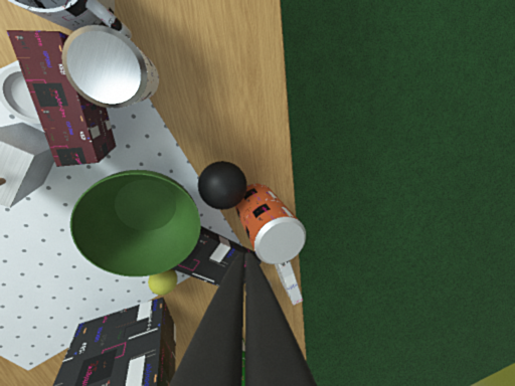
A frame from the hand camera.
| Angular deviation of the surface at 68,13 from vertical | 0 deg |
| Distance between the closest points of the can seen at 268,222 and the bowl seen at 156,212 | 57 millimetres |
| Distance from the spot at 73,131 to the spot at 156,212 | 158 millimetres |
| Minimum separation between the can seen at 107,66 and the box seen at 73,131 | 12 millimetres |
